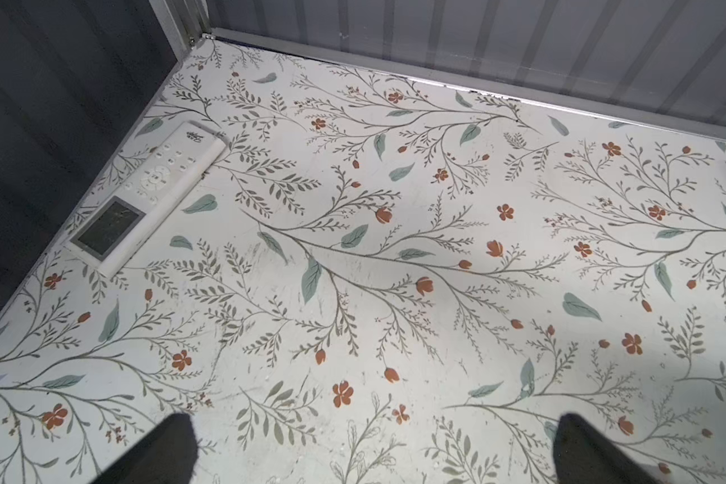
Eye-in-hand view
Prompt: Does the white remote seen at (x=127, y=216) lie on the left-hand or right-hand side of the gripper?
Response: left

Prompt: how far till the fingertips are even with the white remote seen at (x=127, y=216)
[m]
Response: 0.237m forward.

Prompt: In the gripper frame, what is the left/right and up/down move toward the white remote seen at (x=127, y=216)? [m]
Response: 0.217m left, then 0.063m down.

